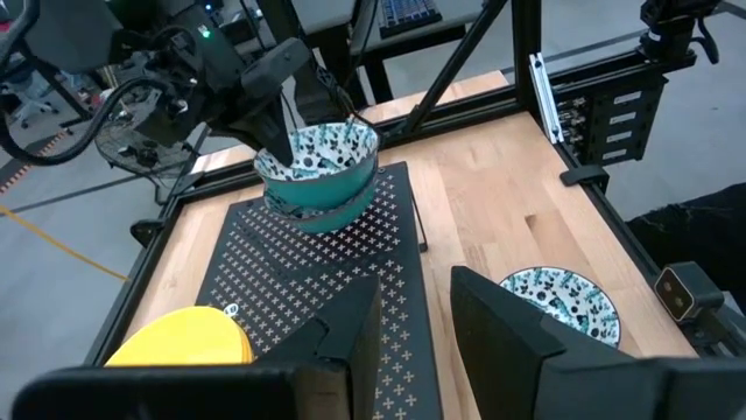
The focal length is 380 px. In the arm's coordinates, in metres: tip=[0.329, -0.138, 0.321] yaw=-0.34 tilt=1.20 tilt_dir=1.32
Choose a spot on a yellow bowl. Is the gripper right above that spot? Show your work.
Yellow bowl: at (192, 337)
Where the gripper would land: below the picture
Gap right in the picture: about -0.179 m
Gap up in the picture: about 0.074 m
Picture right, in the arm's axes = (cos(yaw), sin(yaw)) = (cos(-0.34), sin(-0.34)) = (0.943, -0.333)
Picture up, in the arm's axes = (-sin(yaw), cos(yaw)) = (0.333, 0.943)
Move = gap right * picture right + gap up * picture up = -0.179 * (0.943, -0.333) + 0.074 * (0.333, 0.943) = (-0.144, 0.129) m
New position = tip + move = (0.329, -0.138) + (-0.144, 0.129) = (0.185, -0.009) m
Distance to move = sqrt((-0.144)^2 + 0.129^2) = 0.193 m
Lined up (within 0.02 m)? 0.193 >= 0.02, so no
